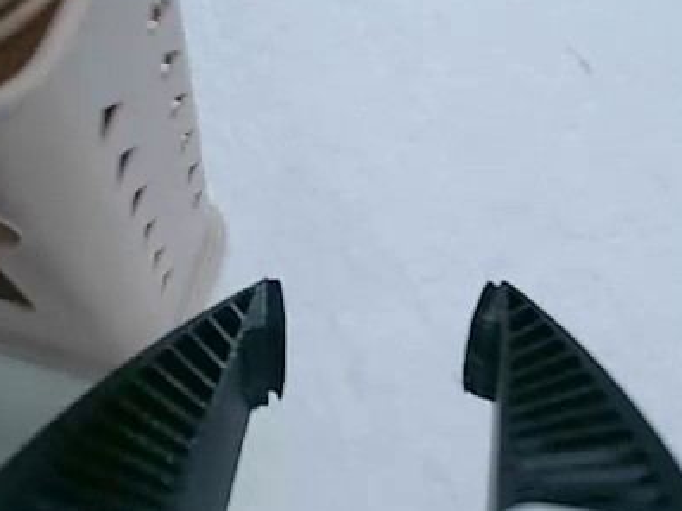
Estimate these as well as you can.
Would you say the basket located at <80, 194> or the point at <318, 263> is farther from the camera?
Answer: The point at <318, 263>
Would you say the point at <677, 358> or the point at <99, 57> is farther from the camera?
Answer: The point at <677, 358>
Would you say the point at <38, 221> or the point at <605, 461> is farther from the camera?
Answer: The point at <38, 221>
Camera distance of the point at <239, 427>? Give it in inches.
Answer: Roughly 4.8 in
